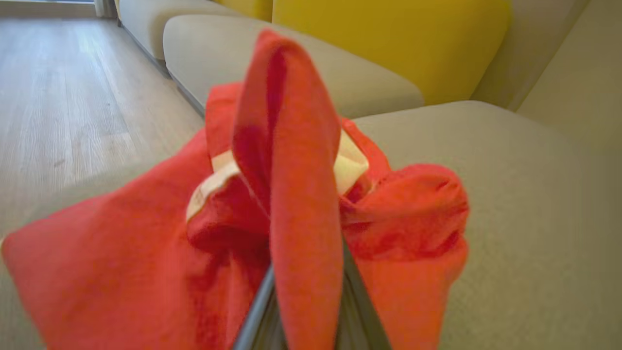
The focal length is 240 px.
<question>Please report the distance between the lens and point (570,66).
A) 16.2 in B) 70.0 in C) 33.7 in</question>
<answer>C) 33.7 in</answer>
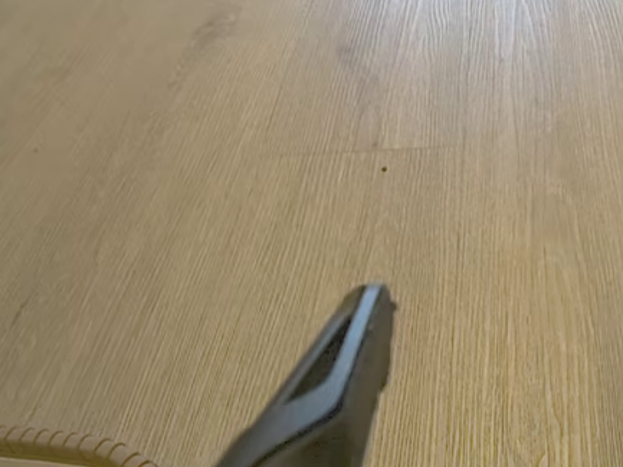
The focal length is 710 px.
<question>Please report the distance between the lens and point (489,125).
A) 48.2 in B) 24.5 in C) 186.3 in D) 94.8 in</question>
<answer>B) 24.5 in</answer>
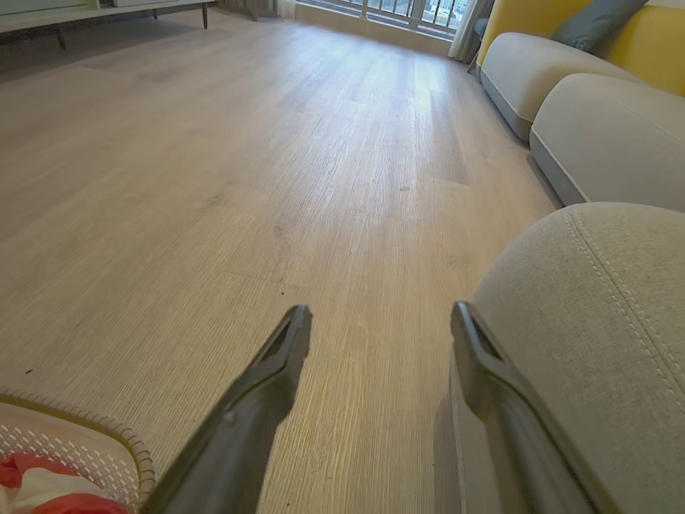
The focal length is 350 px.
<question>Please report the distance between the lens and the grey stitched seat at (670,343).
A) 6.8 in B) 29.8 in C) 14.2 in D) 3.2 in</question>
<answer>A) 6.8 in</answer>
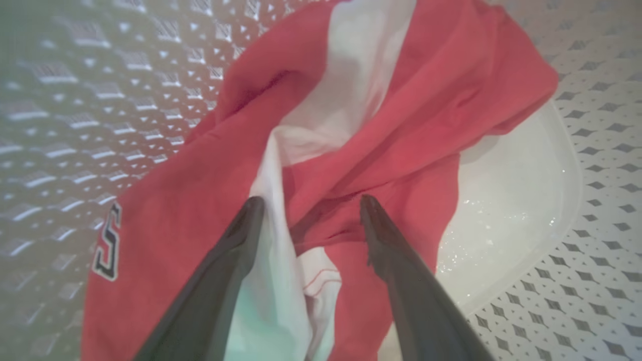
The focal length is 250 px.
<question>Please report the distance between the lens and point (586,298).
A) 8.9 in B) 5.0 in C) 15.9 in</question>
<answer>B) 5.0 in</answer>
